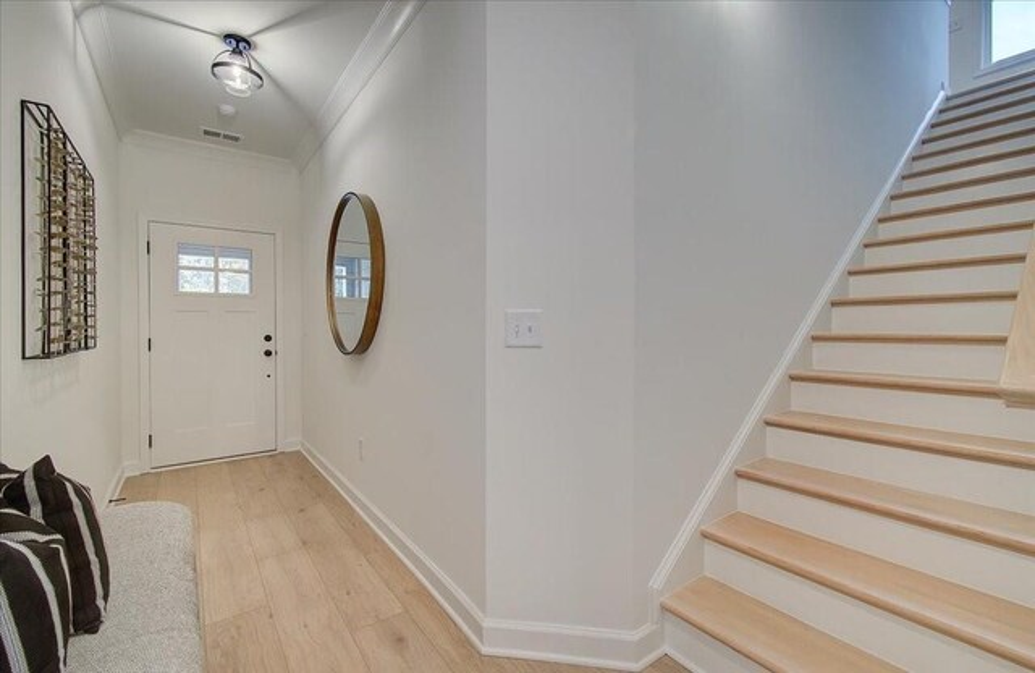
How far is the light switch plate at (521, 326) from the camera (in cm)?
159.2
